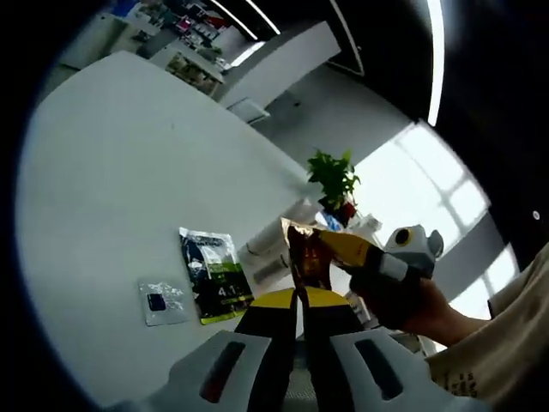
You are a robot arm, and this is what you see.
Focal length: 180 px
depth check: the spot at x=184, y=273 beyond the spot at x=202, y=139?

no

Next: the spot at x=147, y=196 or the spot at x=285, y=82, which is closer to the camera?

the spot at x=147, y=196

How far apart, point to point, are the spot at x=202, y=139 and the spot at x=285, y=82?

254 centimetres

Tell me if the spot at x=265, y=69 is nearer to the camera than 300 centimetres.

yes

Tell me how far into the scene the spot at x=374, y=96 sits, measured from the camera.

244 centimetres

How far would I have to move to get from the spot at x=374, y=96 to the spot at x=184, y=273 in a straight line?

340 centimetres

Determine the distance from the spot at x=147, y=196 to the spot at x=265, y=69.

264 centimetres

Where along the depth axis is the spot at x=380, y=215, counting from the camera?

227 centimetres

